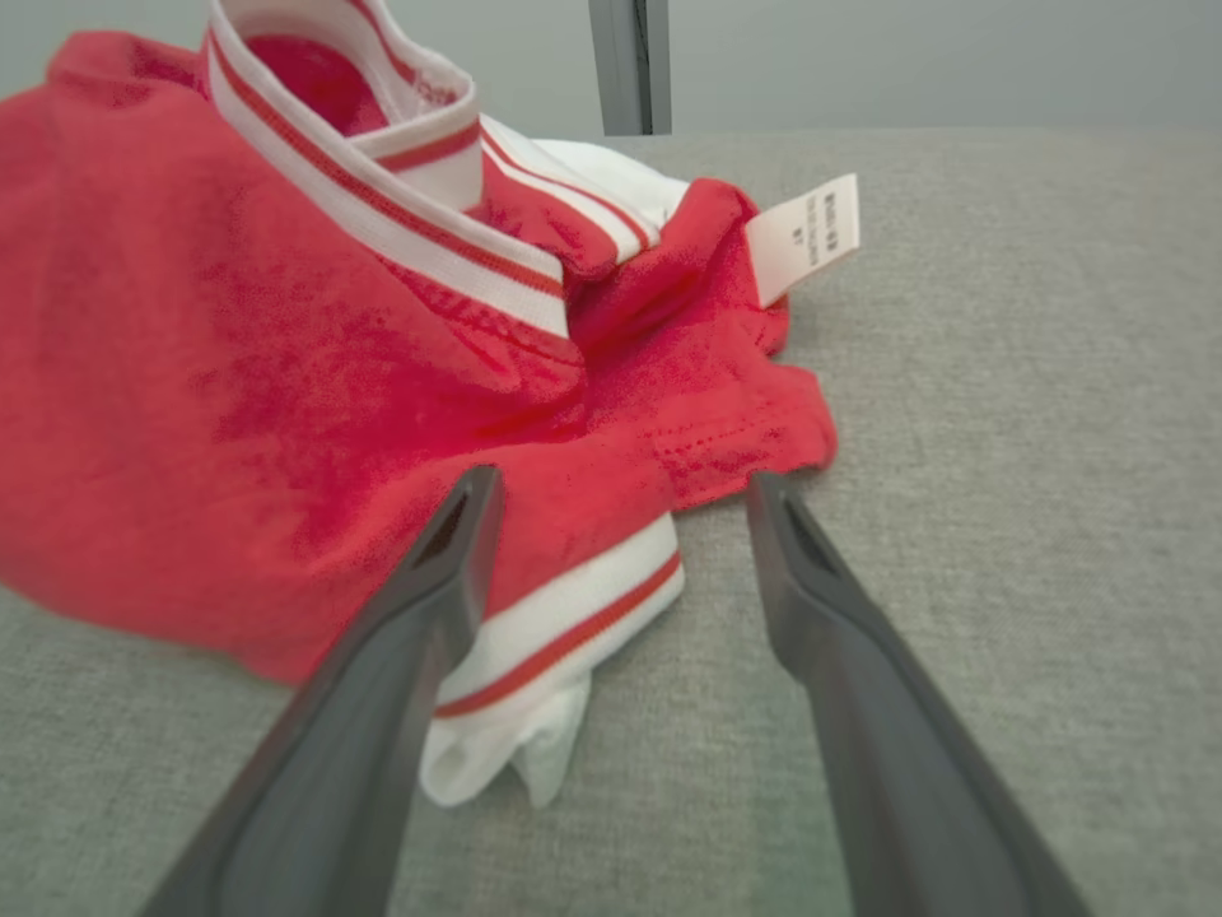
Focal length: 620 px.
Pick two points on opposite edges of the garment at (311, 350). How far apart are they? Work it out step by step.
Real size ~ 11.2 cm
Endpoints: (160, 637), (459, 72)
Size in the image = sqrt((459 - 160)**2 + (637 - 72)**2) = 639 px
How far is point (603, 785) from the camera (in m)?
0.104
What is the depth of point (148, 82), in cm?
10.6
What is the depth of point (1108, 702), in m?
0.105
